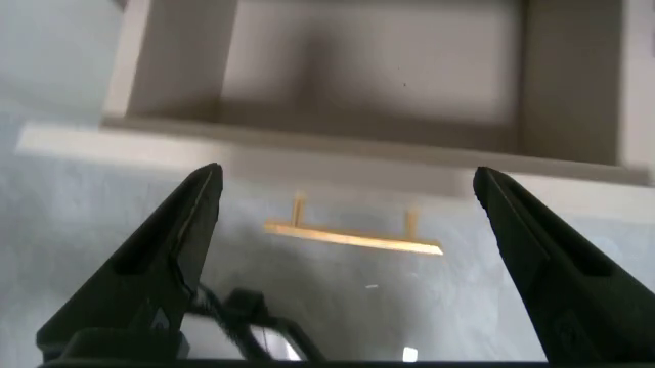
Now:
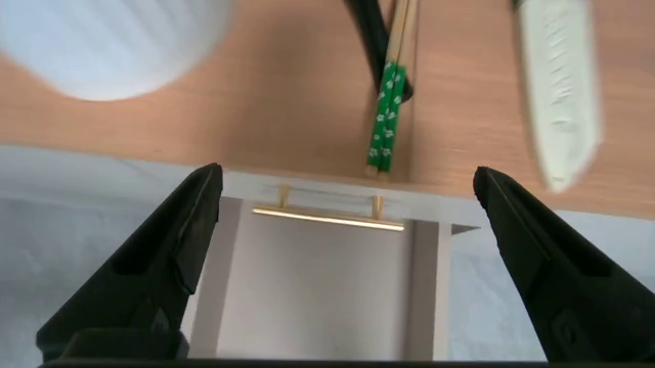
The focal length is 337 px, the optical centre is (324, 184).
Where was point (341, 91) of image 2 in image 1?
out of view
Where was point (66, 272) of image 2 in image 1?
[50, 208]
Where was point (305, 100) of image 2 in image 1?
out of view
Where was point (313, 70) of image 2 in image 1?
out of view
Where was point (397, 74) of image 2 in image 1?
out of view
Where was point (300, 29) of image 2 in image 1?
out of view
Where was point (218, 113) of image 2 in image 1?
out of view
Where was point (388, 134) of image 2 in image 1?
out of view
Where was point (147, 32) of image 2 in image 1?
out of view
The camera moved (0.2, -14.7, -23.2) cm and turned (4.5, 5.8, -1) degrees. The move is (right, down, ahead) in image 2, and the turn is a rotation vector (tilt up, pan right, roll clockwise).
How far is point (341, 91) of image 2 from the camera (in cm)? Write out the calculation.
Match in image 1: out of view, so can't triangulate
Depth: about 22.3 cm
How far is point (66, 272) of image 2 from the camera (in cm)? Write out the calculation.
Match in image 1: (50, 208)
Lens distortion: small
With the camera's turn undone = (50, 208) rotated by (-4.5, -5.8, 1) degrees = (-16, 233)
Disparity in x = -16 - 66 = -82 px
Pixels from centre = -16 - 324 = -340 px
Depth = (focal length * move right - pixels from centre * move ahead) / disparity = (337 * 0.2 - (-340) * (-23.2)) / (-82) = (67.4 - 7888) / (-82) = -7820.6 / (-82) = 95.4 cm
